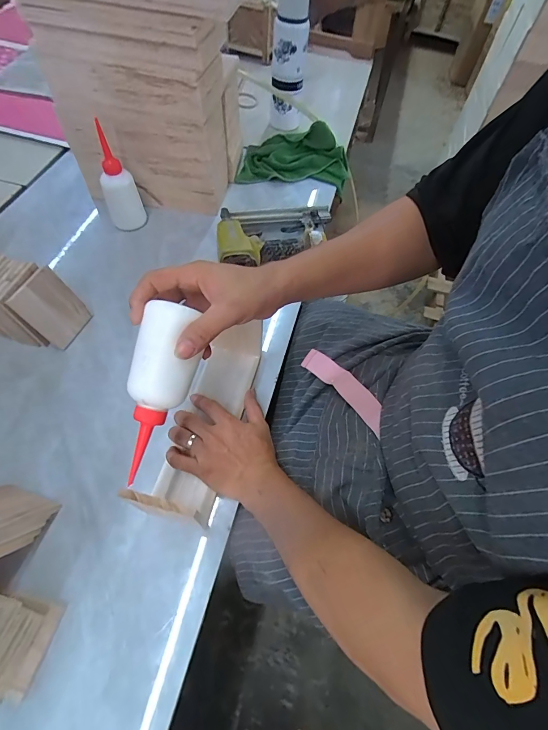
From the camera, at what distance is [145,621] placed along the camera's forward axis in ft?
1.249

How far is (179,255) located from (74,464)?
421 millimetres

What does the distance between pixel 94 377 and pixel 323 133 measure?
68.3 cm

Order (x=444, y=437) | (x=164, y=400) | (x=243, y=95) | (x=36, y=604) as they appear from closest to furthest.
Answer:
(x=444, y=437) → (x=164, y=400) → (x=36, y=604) → (x=243, y=95)

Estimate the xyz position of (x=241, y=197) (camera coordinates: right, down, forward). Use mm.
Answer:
(-67, -353, 751)

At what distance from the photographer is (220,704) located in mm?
833

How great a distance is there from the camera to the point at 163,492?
1.414ft

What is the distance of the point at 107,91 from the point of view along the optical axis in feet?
1.836

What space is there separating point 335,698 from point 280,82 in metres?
1.453

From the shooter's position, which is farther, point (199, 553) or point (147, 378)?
point (199, 553)

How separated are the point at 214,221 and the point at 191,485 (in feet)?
1.703

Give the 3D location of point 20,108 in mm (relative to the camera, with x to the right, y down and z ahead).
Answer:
(-626, -634, 883)

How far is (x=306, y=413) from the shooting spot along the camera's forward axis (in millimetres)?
483

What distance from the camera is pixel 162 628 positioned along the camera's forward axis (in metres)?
0.379

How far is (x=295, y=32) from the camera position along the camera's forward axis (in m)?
0.726

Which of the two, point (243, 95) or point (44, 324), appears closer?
point (44, 324)

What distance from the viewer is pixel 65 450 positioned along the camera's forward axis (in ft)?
1.513

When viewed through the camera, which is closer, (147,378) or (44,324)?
(147,378)

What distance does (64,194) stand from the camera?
0.725m

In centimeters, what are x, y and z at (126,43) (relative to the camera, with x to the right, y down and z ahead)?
(-20.6, -45.1, 50.0)

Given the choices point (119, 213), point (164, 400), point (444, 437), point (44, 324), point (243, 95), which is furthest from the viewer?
point (243, 95)

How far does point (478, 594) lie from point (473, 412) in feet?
0.387

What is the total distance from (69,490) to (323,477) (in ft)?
1.018
